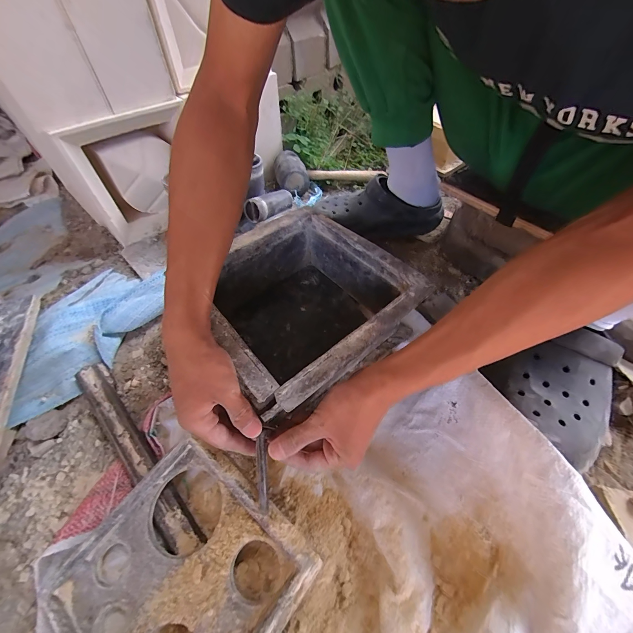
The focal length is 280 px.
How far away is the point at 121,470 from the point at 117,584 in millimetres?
104

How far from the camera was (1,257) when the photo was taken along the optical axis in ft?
1.761

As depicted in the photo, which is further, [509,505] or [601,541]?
[509,505]

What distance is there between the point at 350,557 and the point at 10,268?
0.718 m

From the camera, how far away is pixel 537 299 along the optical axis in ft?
0.739

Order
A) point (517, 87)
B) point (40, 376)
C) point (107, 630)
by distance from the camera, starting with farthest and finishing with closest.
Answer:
point (40, 376), point (107, 630), point (517, 87)

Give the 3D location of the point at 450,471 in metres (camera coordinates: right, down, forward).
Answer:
(0.152, 0.175, 0.321)

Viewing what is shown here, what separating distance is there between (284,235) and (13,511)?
46.2cm

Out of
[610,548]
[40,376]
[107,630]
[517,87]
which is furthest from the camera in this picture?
[40,376]

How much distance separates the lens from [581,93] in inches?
6.86

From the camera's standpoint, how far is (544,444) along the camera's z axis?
262 millimetres

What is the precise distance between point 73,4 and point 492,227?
0.642m

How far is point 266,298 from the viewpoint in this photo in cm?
48.4

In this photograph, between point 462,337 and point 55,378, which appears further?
point 55,378

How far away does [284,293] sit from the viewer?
49.3 centimetres

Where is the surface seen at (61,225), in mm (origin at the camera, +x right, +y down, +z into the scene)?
(-541, -193, 603)

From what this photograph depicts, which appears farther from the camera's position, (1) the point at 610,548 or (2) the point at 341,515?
(2) the point at 341,515

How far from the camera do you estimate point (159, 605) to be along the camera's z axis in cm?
25.5

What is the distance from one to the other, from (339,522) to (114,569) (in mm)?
229

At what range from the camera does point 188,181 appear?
270mm

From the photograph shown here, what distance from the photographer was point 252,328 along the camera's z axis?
446 mm

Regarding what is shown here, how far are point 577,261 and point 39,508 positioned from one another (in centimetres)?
57.6

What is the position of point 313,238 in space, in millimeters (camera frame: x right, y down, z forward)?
(-6, -131, 475)
